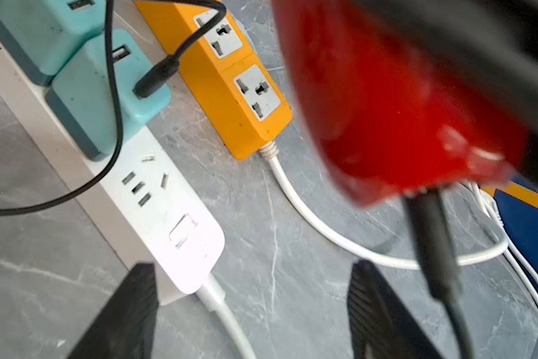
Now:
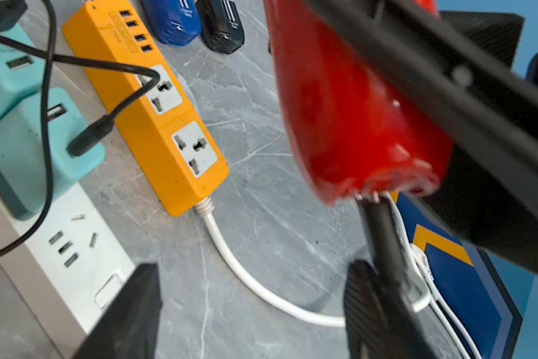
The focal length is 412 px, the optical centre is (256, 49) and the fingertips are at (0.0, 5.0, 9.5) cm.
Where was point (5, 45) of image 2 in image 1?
out of view
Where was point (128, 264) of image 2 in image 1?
[198, 205]
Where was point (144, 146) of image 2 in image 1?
[206, 90]
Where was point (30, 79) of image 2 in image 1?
[92, 20]
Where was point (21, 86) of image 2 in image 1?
[84, 28]
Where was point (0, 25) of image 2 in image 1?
out of view
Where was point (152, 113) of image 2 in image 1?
[212, 56]
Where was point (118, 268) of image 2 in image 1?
[189, 208]
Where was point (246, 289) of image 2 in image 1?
[314, 230]
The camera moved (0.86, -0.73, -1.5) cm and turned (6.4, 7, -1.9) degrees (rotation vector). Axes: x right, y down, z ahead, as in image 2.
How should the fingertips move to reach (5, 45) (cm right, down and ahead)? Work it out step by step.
Match in image 1: out of view, so can't triangulate
Depth by eye ≈ 16.3 cm
Right of the camera = (x - centre x) × depth / focal length = (5 - 256) × 16.3 / 412 = -9.9 cm
Down from the camera = (y - centre y) × depth / focal length = (45 - 49) × 16.3 / 412 = -0.2 cm
From the fingertips = (right, down, depth) - fingertips = (-9.9, -0.2, 16.3) - (0.0, 5.0, 9.5) = (-9.9, -5.2, 6.8) cm
Between the fingers? no
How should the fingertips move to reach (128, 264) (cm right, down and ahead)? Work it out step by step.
Match in image 1: (198, 205)
Lens distortion: small
Corrected for the turn = (198, 205) rotated by (-6.4, -7, 1.9) degrees = (135, 262)
Parallax in x = 135 - 128 = 7 px, too small to triangulate
Depth by eye ≈ 22.5 cm
Right of the camera ≈ -7.0 cm
Down from the camera ≈ 11.0 cm
From the fingertips = (right, down, depth) - fingertips = (-7.0, 11.0, 22.5) - (0.0, 5.0, 9.5) = (-7.0, 6.0, 13.0) cm
Between the fingers? no
